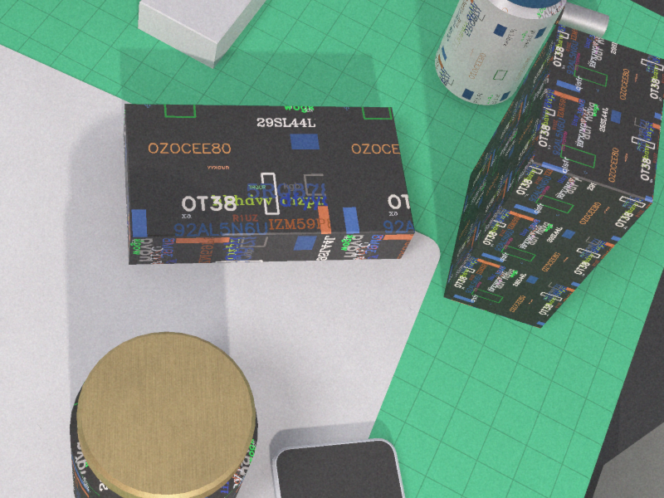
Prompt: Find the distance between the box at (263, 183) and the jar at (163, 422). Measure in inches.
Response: ~7.8in

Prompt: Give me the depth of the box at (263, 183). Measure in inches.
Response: ~24.8in

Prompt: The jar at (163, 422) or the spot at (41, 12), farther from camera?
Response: the spot at (41, 12)

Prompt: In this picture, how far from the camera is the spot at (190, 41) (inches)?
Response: ~27.4in

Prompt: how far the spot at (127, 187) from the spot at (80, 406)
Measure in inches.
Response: ~7.3in

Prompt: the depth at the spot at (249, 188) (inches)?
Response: ~24.6in

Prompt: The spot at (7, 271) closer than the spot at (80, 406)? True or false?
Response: false

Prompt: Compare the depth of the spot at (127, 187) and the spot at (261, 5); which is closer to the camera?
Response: the spot at (127, 187)

